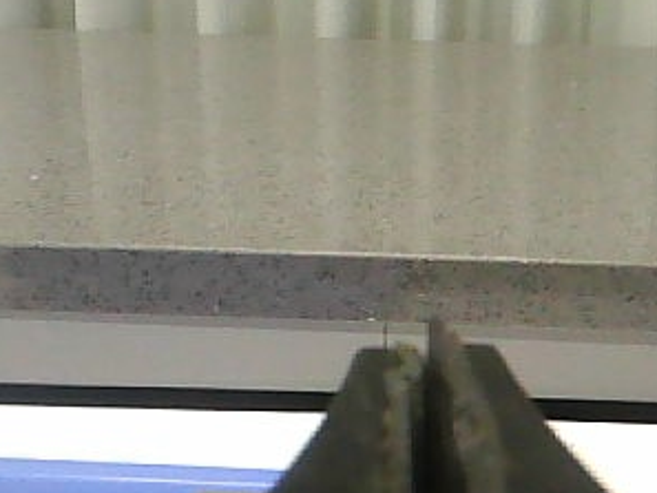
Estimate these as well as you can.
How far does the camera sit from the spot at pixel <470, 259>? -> About 574 millimeters.
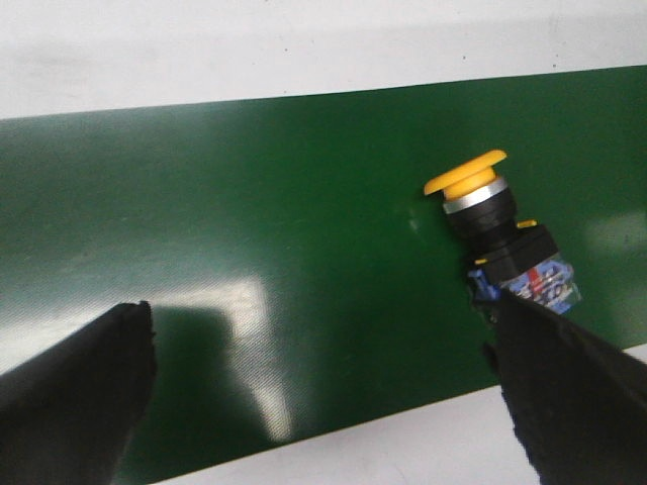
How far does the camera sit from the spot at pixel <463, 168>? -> About 222 millimeters.
